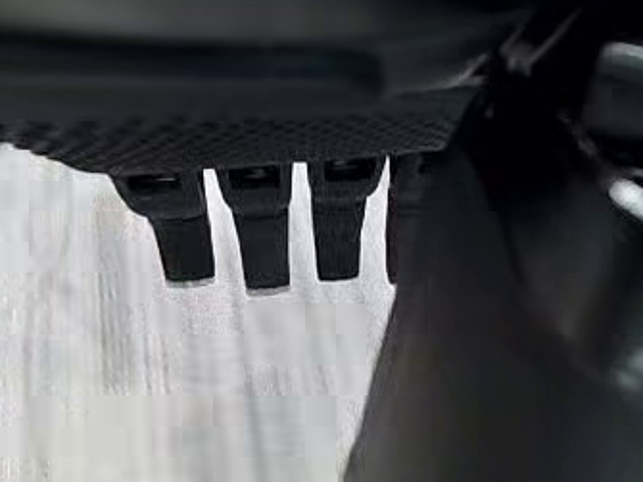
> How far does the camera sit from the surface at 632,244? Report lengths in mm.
Around 53 mm.
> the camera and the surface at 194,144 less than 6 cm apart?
no
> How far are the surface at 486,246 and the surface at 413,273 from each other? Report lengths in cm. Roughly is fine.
Close to 2 cm.
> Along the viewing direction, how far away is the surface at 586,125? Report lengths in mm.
It's 60 mm away.
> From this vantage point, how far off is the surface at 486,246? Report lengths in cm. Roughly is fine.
Close to 7 cm.
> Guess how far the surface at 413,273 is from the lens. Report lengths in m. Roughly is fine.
Roughly 0.08 m from the viewpoint.
